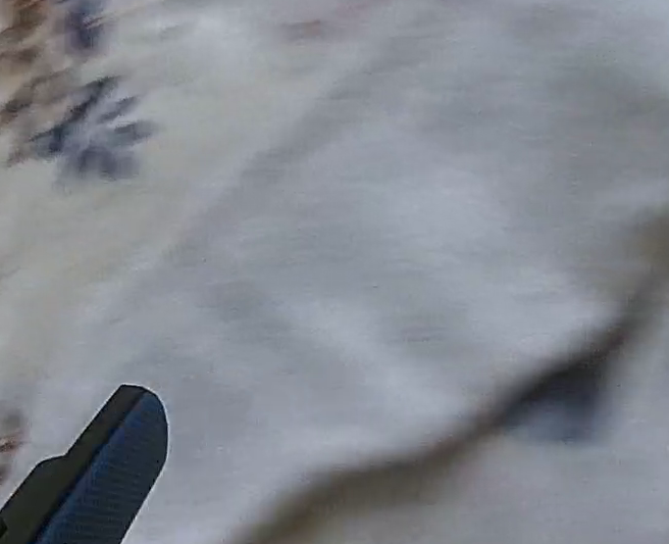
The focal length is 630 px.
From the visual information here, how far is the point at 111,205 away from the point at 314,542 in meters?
0.17

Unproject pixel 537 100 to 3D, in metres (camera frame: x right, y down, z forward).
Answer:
(0.076, -0.065, 0.221)

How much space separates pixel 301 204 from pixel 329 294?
0.125 feet

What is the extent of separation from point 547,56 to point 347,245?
0.352 ft

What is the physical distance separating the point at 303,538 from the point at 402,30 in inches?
8.27

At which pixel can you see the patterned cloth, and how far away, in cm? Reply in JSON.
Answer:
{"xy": [9, 3], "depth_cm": 34.9}

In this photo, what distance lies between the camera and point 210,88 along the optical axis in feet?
0.90

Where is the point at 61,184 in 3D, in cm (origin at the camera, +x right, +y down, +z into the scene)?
(-14.2, -4.2, 29.8)

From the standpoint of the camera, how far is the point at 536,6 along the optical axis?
0.743 ft

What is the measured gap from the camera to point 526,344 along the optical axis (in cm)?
21.1

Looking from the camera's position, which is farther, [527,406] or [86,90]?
[86,90]

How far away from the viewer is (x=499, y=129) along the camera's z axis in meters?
0.23

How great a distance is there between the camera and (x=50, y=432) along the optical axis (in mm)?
277

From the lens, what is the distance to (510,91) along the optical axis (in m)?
0.23

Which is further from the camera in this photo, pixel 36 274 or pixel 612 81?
pixel 36 274

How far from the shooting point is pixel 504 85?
22.7 cm

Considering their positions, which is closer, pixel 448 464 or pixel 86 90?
pixel 448 464

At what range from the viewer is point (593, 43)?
21.4cm
